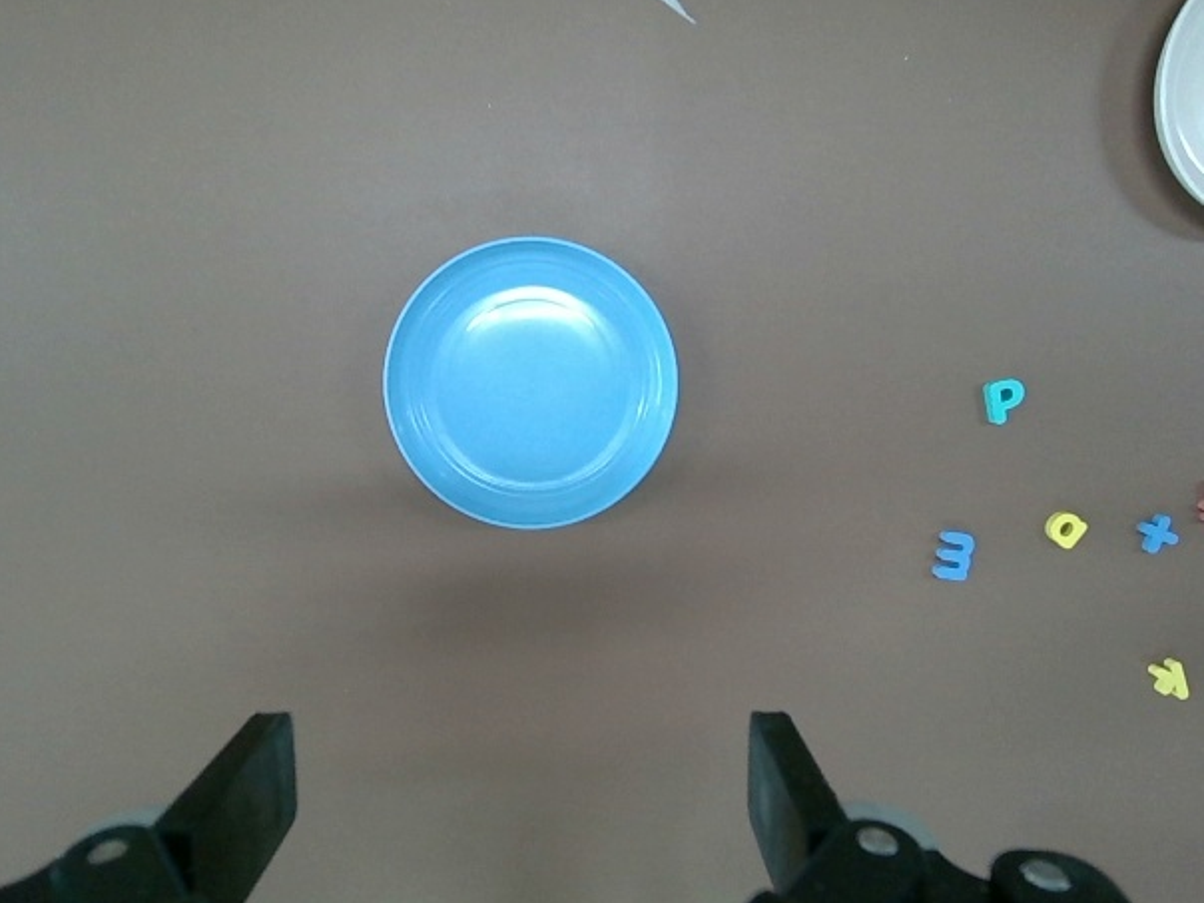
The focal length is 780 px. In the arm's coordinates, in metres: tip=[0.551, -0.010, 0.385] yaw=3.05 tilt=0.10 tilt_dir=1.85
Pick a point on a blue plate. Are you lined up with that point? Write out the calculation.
Blue plate: at (531, 381)
Where the gripper would land: (537, 427)
Offset right in the image ≈ -0.004 m
Offset up in the image ≈ 0.033 m
Image right, in the arm's axes = (cos(yaw), sin(yaw)) = (cos(3.05), sin(3.05)) = (-0.996, 0.091)
Image up, in the arm's axes = (-sin(yaw), cos(yaw)) = (-0.091, -0.996)
Move = offset right · image right + offset up · image up = -0.004 · (-0.996, 0.091) + 0.033 · (-0.091, -0.996) = (0.001, -0.033) m
Target = tip + move = (0.551, -0.010) + (0.001, -0.033) = (0.552, -0.043) m
Length of the move = √(0.001² + (-0.033)²) = 0.033 m
Lined up (within 0.02 m)? 0.033 ≥ 0.02, so no
